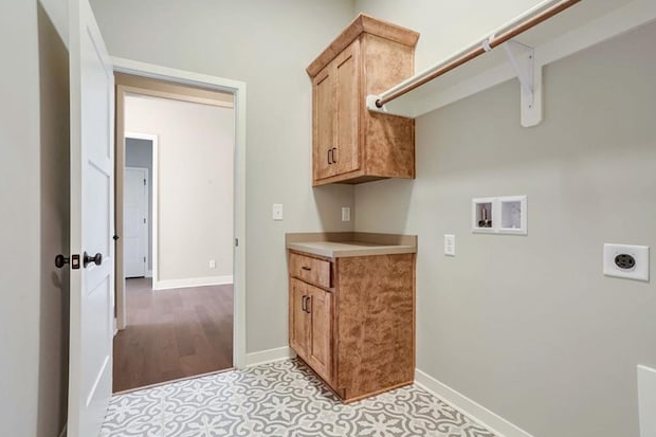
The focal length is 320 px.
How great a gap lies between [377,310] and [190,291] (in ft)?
11.8

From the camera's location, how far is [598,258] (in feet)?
3.95

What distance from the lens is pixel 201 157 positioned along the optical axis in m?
5.03

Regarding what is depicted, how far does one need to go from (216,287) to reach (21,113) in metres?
4.15

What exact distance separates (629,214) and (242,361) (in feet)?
7.40

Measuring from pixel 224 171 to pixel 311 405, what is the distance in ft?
13.6

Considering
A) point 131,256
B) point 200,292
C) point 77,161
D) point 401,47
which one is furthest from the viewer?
point 131,256

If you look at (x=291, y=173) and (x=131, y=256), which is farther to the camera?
(x=131, y=256)

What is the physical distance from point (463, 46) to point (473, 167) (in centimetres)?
69

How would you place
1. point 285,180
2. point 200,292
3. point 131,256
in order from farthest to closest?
point 131,256 > point 200,292 > point 285,180

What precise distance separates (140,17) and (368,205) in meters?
1.98

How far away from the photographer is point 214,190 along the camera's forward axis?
516cm

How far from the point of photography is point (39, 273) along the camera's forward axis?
122 cm

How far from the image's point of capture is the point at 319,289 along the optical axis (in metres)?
1.97

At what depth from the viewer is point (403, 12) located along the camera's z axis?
85.8 inches

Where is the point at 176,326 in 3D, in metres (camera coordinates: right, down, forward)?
(-1.50, 1.07, 3.16)

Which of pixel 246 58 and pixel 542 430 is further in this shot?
pixel 246 58

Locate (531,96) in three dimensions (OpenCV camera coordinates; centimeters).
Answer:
(88, -53, 139)

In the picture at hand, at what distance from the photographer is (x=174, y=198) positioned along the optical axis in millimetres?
4870

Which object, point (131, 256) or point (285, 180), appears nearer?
point (285, 180)

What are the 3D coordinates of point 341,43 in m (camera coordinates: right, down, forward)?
(0.08, -1.12, 2.05)

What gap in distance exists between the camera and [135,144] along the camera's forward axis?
5.82m

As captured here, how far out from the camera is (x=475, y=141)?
168 cm
